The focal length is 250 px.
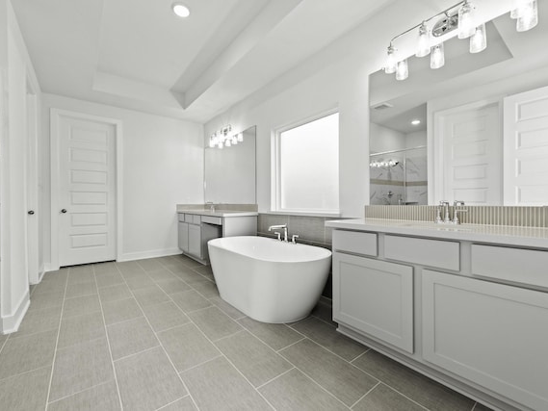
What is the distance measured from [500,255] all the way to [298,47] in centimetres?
227

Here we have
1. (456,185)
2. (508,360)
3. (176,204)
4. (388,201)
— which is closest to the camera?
(508,360)

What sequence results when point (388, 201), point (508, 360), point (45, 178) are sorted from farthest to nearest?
point (45, 178) > point (388, 201) > point (508, 360)

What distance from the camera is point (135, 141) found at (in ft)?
13.7

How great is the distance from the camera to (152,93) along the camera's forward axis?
383 cm

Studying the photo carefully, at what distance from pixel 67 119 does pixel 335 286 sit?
14.1 feet

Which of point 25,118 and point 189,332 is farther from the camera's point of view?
point 25,118

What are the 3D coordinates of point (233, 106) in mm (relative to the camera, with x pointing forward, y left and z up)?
(3950, 628, 1544)

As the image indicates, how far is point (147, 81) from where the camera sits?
3727 millimetres

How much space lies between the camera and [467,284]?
120cm

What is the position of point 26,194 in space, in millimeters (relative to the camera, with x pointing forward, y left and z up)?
(2407, 2342, 100)

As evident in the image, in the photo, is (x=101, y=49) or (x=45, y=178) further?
(x=45, y=178)

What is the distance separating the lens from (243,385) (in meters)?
1.34

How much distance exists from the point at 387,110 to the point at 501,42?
2.38ft

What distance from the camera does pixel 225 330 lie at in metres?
1.91

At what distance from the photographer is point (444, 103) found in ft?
5.69

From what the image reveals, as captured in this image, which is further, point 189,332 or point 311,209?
point 311,209

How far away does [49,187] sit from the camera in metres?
3.51

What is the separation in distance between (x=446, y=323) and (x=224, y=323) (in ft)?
4.91

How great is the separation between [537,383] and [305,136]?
8.40 feet

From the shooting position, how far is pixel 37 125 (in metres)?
3.10

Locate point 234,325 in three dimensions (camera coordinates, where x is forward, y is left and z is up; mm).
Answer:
(1978, 307, -938)

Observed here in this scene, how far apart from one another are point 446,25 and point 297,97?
150cm
